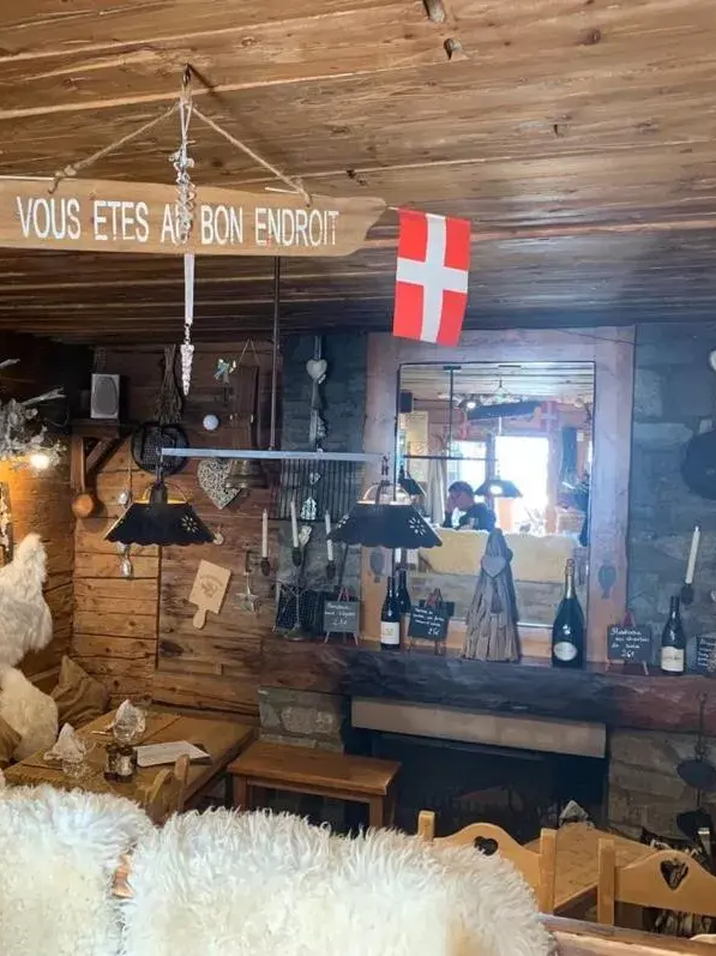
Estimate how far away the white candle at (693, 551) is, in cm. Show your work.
Endpoints: (698, 526), (687, 584)
Actual span ≈ 24.6 cm
Span in the image = √((698 − 687)² + (584 − 526)²) = 59 px
Focal length ≈ 900 px
Depth = focal length × actual span / span in the image = 900 × 24.6 / 59 = 375.3 cm
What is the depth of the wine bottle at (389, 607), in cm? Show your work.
Endpoints: (392, 574), (390, 649)
Actual span ≈ 34.1 cm
Span in the image = √((392 − 390)² + (649 − 574)²) = 75 px
Depth = focal length × actual span / span in the image = 900 × 34.1 / 75 = 409.2 cm
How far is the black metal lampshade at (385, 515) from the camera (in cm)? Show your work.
Endpoints: (329, 539), (440, 539)
Actual span ≈ 36.7 cm
Span in the image = 440 − 329 = 111 px
Depth = focal length × actual span / span in the image = 900 × 36.7 / 111 = 297.6 cm
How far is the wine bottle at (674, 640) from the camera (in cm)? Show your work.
Endpoints: (673, 595), (672, 674)
Actual span ≈ 32.9 cm
Span in the image = √((673 − 672)² + (674 − 595)²) = 79 px
Depth = focal length × actual span / span in the image = 900 × 32.9 / 79 = 374.8 cm
